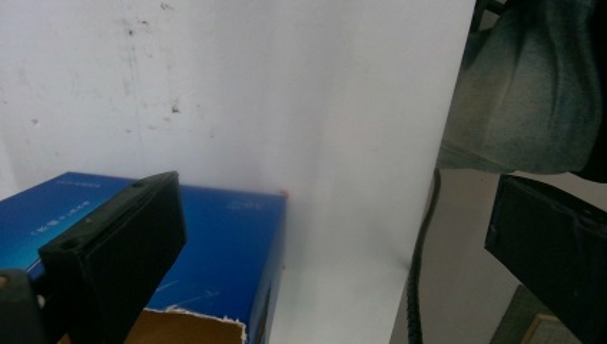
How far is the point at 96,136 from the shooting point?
0.319 metres

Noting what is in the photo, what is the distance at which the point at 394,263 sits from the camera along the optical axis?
1.142 feet

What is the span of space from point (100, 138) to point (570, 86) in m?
0.522

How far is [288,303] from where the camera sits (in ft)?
1.254

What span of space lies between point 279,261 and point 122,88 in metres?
0.230

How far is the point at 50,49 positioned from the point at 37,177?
0.144m

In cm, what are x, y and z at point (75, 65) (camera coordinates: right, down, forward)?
(-21.7, -10.2, 29.3)

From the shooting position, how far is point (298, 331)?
39.9 cm

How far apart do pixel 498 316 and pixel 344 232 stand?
1.198m

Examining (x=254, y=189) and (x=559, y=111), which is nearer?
(x=254, y=189)

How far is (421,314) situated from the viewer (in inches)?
47.41

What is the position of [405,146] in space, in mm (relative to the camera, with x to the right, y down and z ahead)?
(98, -24, 298)

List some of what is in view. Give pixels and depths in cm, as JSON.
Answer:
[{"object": "blue box", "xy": [221, 237], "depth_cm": 25.4}]

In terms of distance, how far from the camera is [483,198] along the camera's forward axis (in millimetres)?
999

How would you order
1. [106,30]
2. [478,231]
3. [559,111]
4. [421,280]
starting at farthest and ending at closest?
1. [421,280]
2. [478,231]
3. [559,111]
4. [106,30]

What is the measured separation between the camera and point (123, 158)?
1.069 ft

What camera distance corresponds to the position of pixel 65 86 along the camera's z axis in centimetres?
30.1

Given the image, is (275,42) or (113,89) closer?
(275,42)
